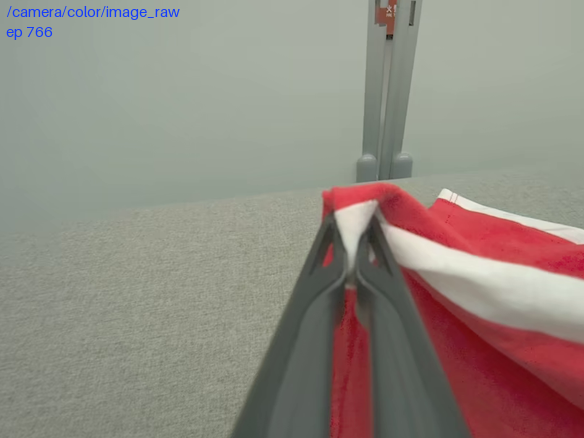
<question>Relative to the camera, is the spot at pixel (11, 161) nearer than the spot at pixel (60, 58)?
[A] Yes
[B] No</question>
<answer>[B]</answer>
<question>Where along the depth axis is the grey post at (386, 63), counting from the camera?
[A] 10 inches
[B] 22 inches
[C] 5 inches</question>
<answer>[B]</answer>
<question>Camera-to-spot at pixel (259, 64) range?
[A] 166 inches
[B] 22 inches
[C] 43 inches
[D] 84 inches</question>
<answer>[B]</answer>
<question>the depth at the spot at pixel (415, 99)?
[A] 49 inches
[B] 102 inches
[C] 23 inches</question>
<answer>[C]</answer>
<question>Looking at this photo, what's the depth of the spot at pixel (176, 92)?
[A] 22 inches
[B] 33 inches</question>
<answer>[A]</answer>
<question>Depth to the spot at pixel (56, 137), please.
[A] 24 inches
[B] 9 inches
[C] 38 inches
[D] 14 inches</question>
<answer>[A]</answer>
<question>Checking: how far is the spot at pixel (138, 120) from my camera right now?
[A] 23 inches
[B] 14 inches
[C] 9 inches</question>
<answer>[A]</answer>
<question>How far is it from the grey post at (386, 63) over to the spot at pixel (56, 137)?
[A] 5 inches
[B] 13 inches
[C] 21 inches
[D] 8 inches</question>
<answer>[C]</answer>
